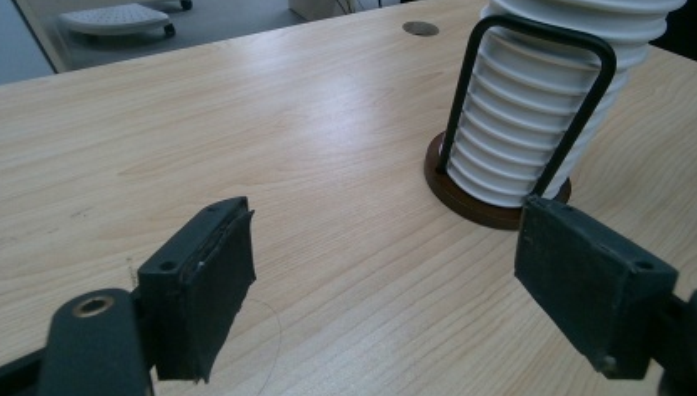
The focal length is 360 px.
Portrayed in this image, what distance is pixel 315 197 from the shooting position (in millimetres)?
259

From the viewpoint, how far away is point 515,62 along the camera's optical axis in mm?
188

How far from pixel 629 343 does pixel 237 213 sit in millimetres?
85

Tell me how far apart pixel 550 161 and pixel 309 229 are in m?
0.151

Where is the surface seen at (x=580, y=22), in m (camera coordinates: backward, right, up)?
(-0.163, 0.105, 0.079)

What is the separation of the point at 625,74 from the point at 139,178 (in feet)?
1.010

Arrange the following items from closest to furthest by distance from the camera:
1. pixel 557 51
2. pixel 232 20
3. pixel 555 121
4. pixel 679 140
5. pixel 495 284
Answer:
1. pixel 557 51
2. pixel 555 121
3. pixel 495 284
4. pixel 679 140
5. pixel 232 20

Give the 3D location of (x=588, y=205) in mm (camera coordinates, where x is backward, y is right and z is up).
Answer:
(-266, 177, -6)

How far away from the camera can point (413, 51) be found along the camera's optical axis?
42.8 centimetres

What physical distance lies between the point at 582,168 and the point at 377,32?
29.0 cm

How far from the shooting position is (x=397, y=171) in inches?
11.07

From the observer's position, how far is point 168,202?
249 mm

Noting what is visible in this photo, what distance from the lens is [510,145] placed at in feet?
0.701

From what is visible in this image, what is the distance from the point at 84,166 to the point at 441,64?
355 millimetres

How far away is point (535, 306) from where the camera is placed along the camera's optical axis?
8.19 inches

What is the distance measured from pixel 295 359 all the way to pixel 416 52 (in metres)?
0.364

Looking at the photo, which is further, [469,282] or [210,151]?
[210,151]

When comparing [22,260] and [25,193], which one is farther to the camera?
[25,193]

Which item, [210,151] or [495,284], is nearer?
[495,284]

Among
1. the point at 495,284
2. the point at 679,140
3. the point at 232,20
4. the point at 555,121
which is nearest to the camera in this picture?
the point at 555,121

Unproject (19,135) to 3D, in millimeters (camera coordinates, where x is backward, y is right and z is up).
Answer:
(-290, -266, 51)

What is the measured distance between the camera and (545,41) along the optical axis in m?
0.174

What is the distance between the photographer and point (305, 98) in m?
0.347
